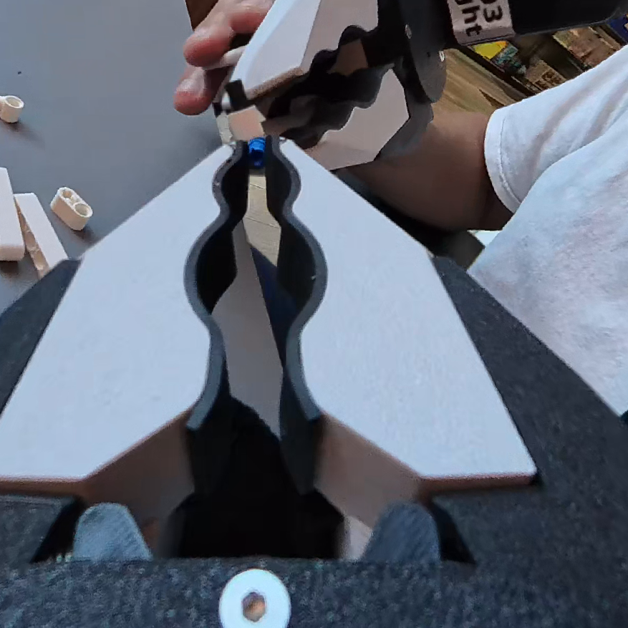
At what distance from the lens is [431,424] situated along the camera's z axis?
0.075m

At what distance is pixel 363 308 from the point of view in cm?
8.9

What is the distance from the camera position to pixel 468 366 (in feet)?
0.269

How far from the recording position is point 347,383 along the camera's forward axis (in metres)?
0.079

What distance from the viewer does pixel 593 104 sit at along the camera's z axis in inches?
14.83

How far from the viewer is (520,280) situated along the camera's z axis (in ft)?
1.139

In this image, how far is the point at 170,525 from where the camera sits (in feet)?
0.498

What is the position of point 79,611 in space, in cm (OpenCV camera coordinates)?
(-2.0, 2.5, 5.3)

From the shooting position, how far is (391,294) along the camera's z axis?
0.091 meters

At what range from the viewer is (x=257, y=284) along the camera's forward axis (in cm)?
25.9
